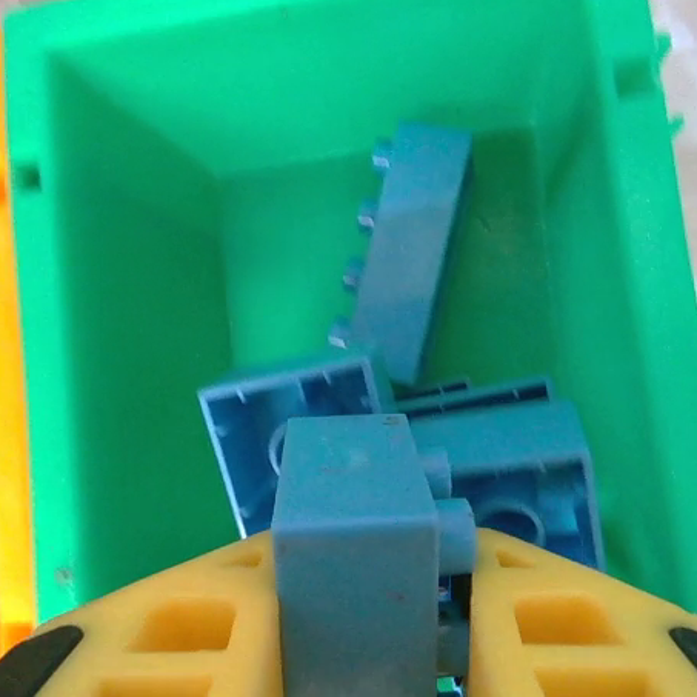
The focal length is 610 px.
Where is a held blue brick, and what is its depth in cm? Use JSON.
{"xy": [351, 528], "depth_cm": 6.8}
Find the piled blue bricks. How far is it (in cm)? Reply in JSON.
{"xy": [519, 474], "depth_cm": 11.4}
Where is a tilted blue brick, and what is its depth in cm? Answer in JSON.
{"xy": [411, 242], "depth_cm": 15.2}
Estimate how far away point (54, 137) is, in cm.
12.4
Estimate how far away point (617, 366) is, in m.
0.116
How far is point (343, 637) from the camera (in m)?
0.071
